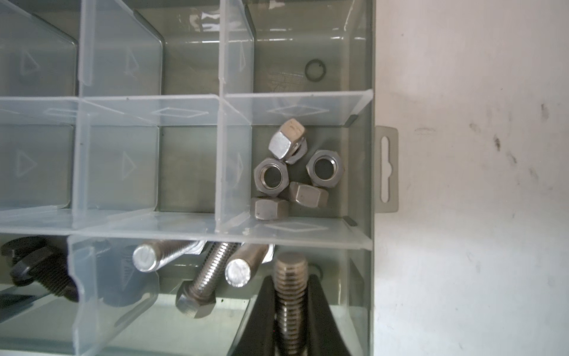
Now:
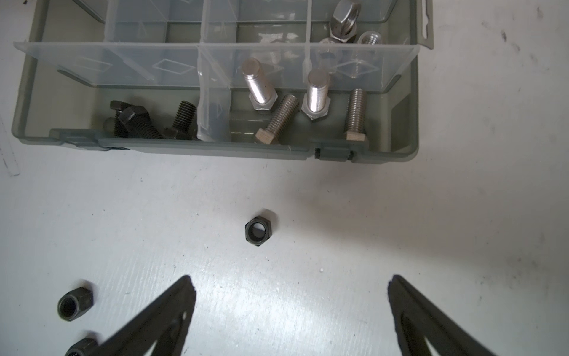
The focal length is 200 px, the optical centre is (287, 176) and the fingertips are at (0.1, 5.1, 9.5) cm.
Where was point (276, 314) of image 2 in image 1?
out of view
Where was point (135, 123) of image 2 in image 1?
[37, 271]
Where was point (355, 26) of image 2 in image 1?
[304, 144]
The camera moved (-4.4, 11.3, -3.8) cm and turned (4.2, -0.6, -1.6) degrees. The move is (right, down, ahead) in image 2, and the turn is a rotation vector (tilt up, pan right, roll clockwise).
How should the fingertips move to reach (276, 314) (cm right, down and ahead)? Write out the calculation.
Same point in image 1: out of view, so can't triangulate
Depth ≈ 16.9 cm
Right of the camera ≈ -1.0 cm
Down from the camera ≈ 10.9 cm
Offset = (right, down, depth) − fingertips = (-1.0, 10.9, 16.9) − (0.1, 5.1, 9.5) = (-1.1, 5.8, 7.4) cm
Between the fingers? no
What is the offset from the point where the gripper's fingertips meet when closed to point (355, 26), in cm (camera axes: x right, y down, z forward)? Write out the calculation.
Same point in image 1: (304, 144)
Lens distortion: small
Corrected for the turn = (304, 144) rotated by (-4.2, 0.6, 1.6) degrees = (307, 159)
Shift in y = 159 − 26 = 133 px
Pixels from centre = 159 − 176 = -17 px
Depth = (focal length × move down − pixels from centre × move ahead) / shift = (200 × 11.3 − (-17) × (-3.8)) / 133 = (2260 − 64.6) / 133 = 2195.4 / 133 = 16.5 cm
Right of the camera ≈ 5.6 cm
Down from the camera ≈ -11.5 cm
Offset = (right, down, depth) − fingertips = (5.6, -11.5, 16.5) − (0.1, 5.1, 9.5) = (5.5, -16.6, 7.0) cm
Between the fingers? no
